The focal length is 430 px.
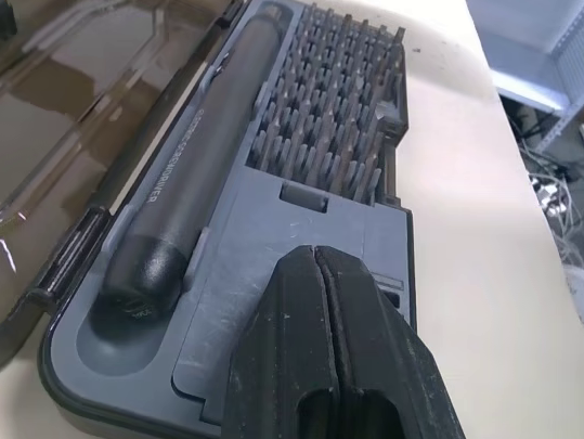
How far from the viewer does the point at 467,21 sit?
12.20 inches

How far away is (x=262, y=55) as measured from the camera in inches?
6.56

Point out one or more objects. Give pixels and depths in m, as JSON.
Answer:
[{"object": "driver handle", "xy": [202, 150], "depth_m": 0.124}]

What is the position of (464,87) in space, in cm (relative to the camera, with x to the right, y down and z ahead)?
(9.9, -7.6, 25.0)

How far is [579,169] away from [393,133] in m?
1.338

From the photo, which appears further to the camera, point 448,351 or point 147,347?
point 448,351

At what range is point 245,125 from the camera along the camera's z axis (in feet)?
0.460

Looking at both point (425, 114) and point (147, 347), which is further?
point (425, 114)

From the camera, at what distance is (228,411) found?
0.056 meters

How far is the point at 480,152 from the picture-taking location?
0.212 metres

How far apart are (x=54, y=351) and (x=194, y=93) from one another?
97mm

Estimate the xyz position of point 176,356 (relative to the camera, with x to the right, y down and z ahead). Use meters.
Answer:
(-0.024, 0.029, 0.088)

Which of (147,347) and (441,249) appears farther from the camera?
(441,249)

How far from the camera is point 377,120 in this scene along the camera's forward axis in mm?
153

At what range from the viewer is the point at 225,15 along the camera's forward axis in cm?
21.0

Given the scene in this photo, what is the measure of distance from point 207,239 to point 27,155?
0.072 m

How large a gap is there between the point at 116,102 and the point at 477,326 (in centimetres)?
15.1

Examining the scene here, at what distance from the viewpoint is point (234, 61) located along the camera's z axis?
159mm
